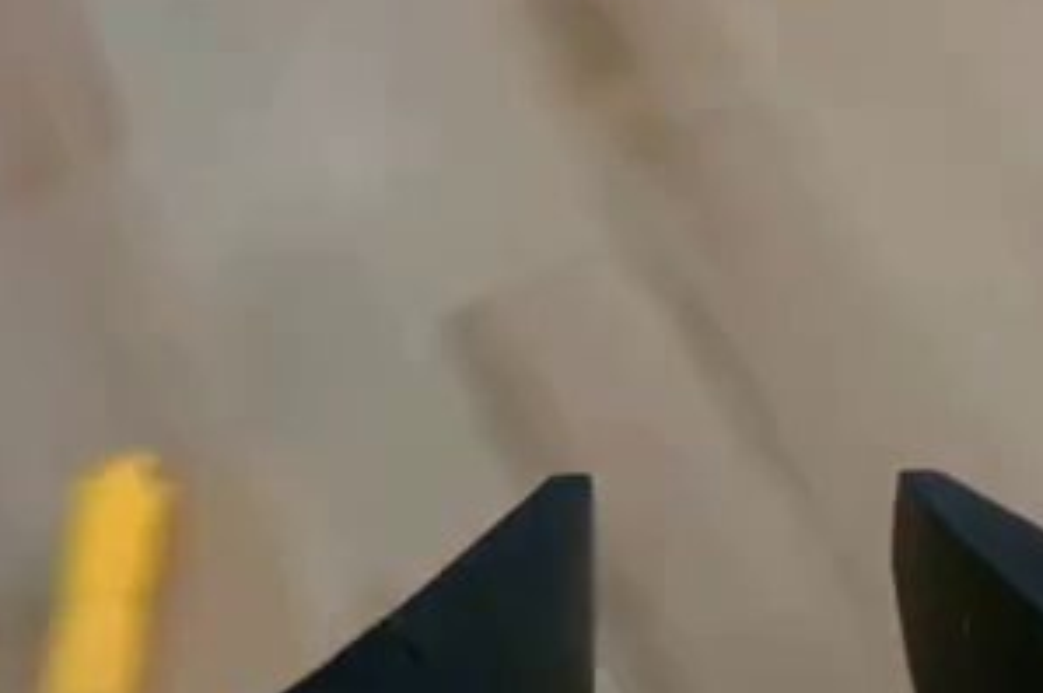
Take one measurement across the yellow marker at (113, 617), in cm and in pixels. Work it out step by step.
Physical size ≈ 1.6 cm
Endpoints: (57, 609), (147, 622)
Apparent size = √((147 − 57)² + (622 − 609)²) = 91 px
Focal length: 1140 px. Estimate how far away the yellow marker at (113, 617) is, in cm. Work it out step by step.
Depth = focal length × physical size ÷ apparent size = 1140 × 1.6 ÷ 91 = 20.0 cm
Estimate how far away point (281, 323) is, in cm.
24.2
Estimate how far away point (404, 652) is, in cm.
6.9
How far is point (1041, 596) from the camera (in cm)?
8.0
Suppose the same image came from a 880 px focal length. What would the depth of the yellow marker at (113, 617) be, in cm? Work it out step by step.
Depth = focal length × physical size ÷ apparent size = 880 × 1.6 ÷ 91 = 15.5 cm
